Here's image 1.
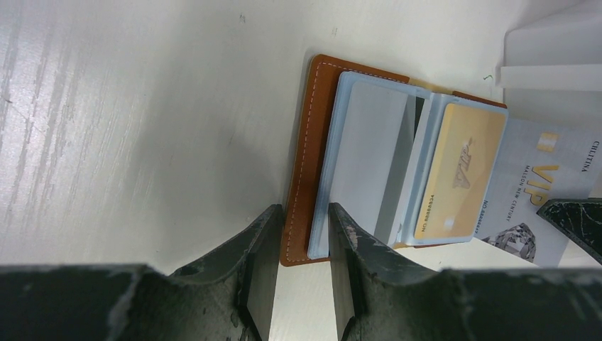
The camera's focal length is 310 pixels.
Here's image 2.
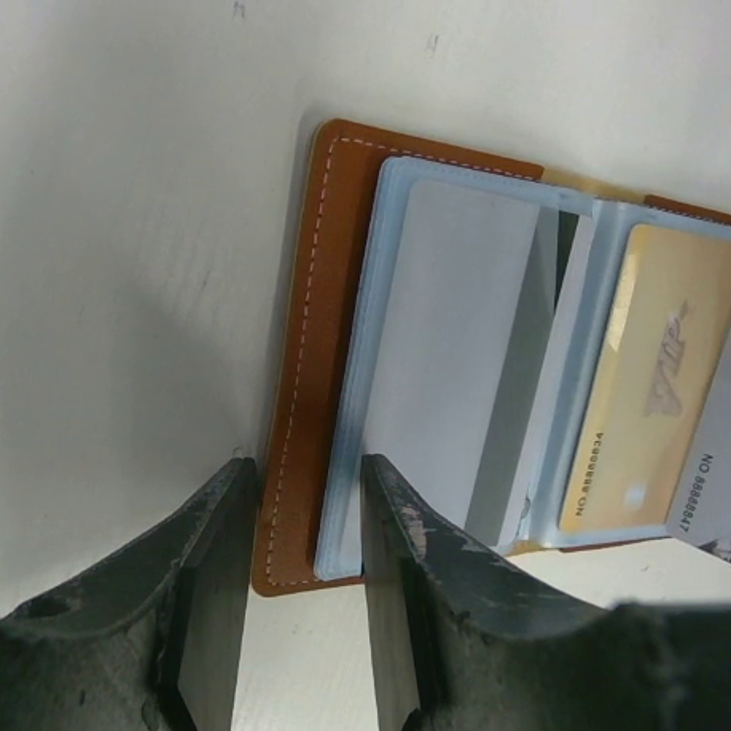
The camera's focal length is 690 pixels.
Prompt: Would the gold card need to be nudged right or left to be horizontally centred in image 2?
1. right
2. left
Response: 2

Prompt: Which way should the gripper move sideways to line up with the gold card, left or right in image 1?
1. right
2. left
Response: 1

